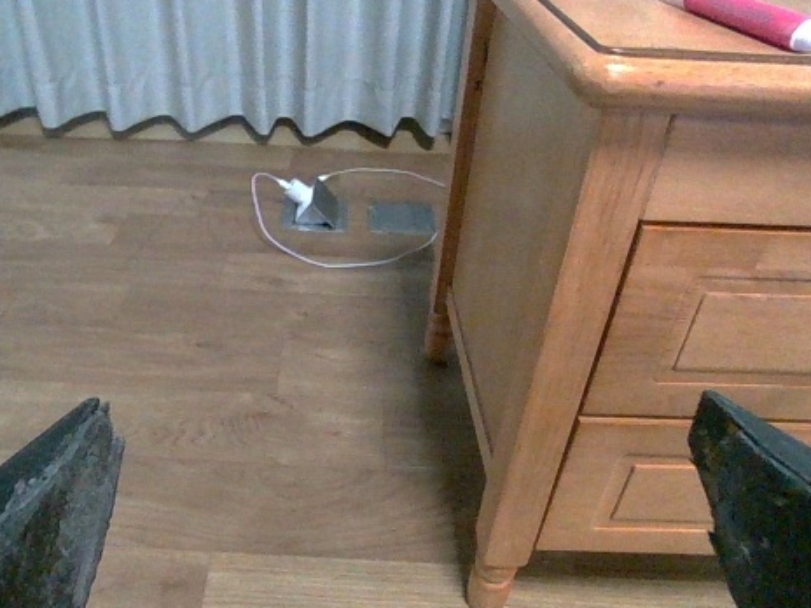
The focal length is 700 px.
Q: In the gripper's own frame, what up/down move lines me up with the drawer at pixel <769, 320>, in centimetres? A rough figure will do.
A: 17 down
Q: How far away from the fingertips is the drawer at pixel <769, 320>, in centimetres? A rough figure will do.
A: 43
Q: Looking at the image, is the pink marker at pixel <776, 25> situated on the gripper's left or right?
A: right
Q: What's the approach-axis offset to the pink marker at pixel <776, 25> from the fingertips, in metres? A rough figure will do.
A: 0.29
